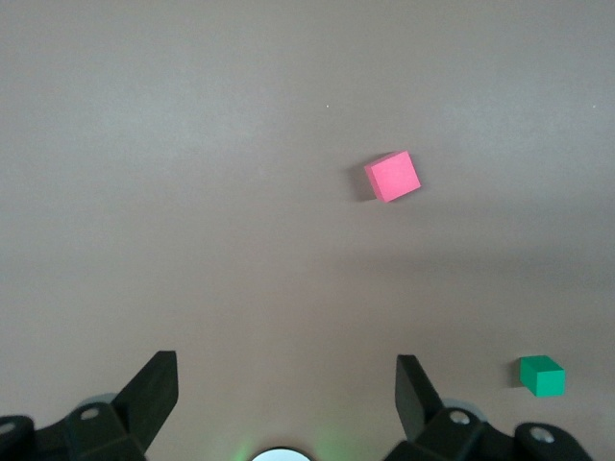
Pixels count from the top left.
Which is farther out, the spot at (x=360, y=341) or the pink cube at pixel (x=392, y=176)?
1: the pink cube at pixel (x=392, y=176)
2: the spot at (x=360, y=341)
2

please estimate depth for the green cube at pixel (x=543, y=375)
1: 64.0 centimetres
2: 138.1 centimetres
1

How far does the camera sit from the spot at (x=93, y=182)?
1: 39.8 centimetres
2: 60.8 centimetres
2

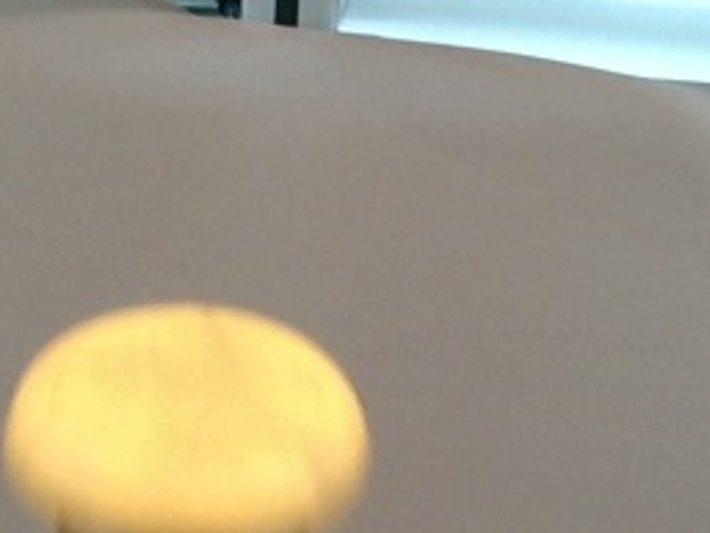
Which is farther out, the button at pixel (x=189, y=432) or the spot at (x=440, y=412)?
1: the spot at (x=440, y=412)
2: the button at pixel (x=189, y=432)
1

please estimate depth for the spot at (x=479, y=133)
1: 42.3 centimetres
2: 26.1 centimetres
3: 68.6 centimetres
1

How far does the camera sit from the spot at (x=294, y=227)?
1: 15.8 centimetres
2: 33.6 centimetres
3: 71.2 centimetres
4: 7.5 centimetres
2

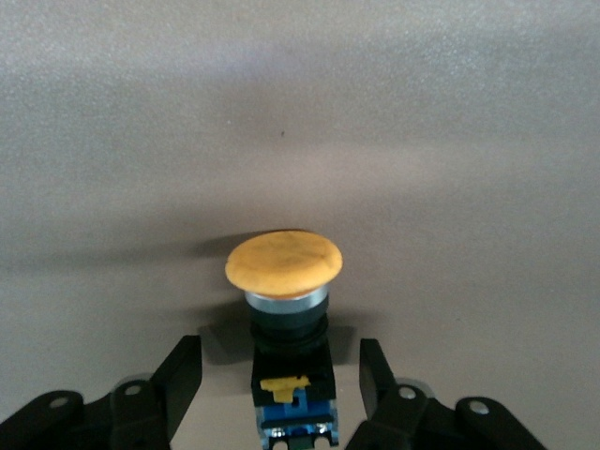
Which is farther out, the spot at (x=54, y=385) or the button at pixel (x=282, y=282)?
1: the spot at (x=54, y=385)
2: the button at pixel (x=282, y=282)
1

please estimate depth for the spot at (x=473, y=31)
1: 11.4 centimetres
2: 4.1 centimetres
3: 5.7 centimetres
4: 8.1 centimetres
1

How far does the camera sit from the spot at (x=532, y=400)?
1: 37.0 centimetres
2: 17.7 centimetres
2

